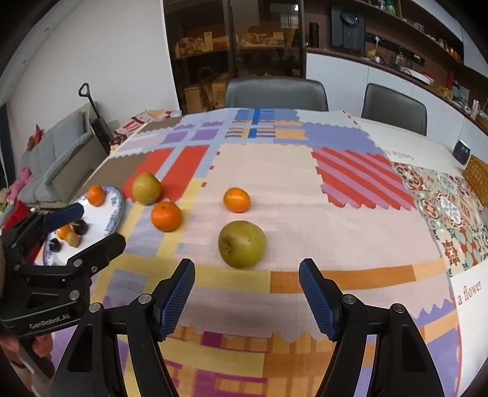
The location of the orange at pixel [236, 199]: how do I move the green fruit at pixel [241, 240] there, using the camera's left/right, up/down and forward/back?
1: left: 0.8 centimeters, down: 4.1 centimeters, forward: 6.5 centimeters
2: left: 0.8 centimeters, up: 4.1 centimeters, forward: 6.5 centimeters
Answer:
2
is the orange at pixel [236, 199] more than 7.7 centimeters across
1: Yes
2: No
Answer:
2
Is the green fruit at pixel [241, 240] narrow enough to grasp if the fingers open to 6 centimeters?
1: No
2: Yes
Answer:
2
